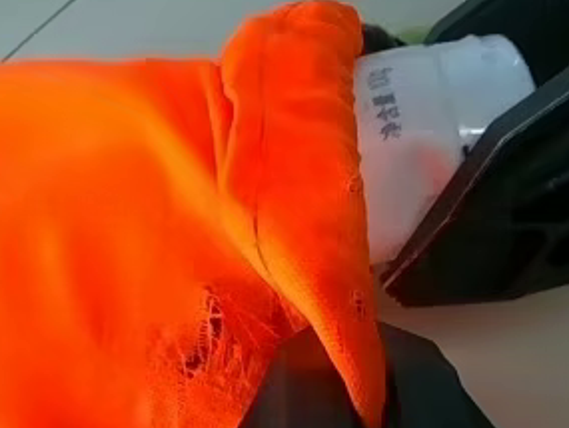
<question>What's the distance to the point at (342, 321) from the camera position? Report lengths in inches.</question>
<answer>I'd say 3.1 inches.</answer>
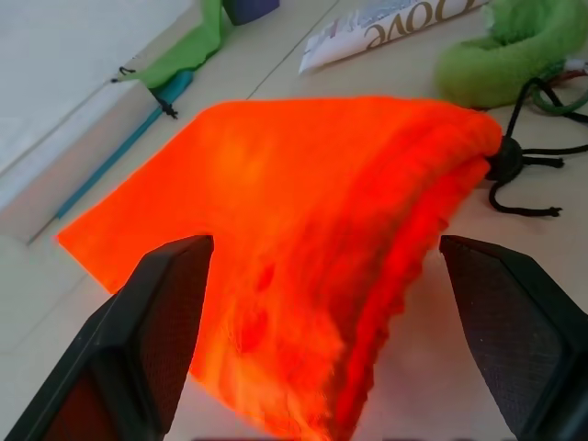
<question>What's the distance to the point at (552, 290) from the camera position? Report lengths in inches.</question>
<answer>I'd say 2.6 inches.</answer>
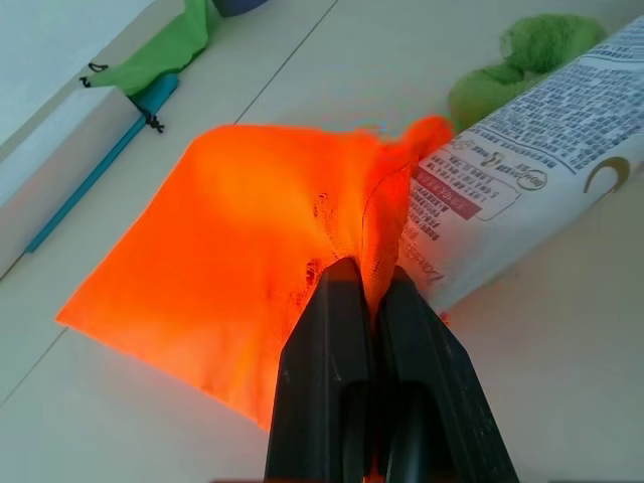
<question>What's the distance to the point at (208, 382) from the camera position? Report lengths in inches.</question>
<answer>I'd say 5.5 inches.</answer>
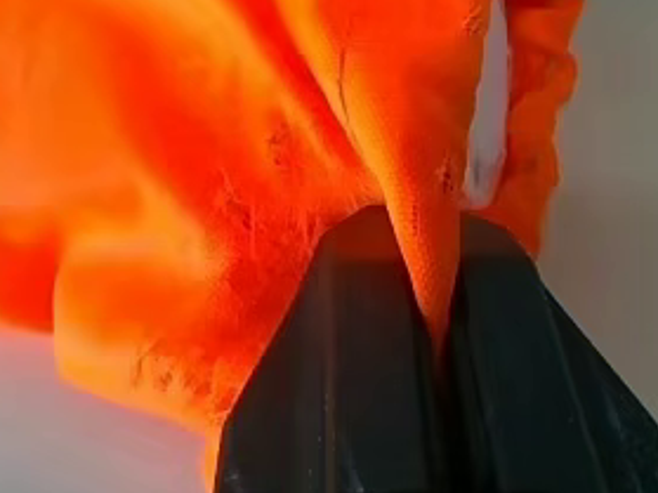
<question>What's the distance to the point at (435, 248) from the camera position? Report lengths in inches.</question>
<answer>I'd say 3.1 inches.</answer>
